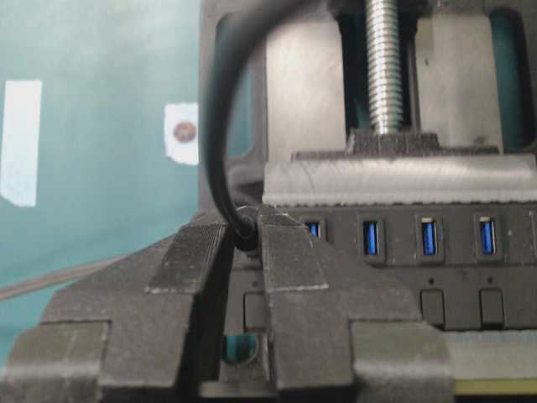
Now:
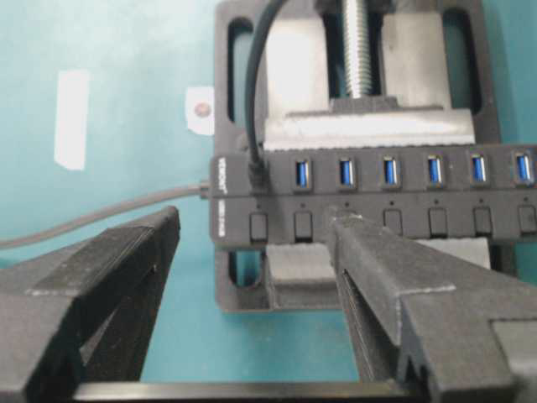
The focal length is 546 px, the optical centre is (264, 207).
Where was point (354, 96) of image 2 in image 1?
[381, 130]
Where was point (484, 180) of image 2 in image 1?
out of view
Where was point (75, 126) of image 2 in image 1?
[25, 151]
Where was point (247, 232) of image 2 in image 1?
[240, 317]
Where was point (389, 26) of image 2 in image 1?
[425, 33]
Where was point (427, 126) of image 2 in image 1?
[478, 176]
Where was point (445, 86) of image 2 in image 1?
[496, 115]
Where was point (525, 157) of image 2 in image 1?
out of view
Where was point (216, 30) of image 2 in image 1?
[202, 31]
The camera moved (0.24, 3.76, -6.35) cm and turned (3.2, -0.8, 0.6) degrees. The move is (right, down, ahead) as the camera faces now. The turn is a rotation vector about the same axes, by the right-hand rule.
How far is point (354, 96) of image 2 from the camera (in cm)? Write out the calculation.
Same point in image 1: (381, 130)
Lens distortion: small
With the camera's turn undone = (381, 130) rotated by (-3.2, 0.8, -0.6) degrees = (388, 159)
Shift in y = 159 − 96 = 63 px
Pixels from centre = 159 − 207 = -48 px
Depth = (focal length × move down − pixels from centre × move ahead) ÷ shift = (546 × 3.76 − (-48) × (-6.35)) ÷ 63 = (2052.96 − 304.8) ÷ 63 = 1748.16 ÷ 63 = 27.7 cm
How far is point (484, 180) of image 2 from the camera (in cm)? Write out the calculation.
Same point in image 1: out of view, so can't triangulate
Depth by eye ≈ 25.1 cm
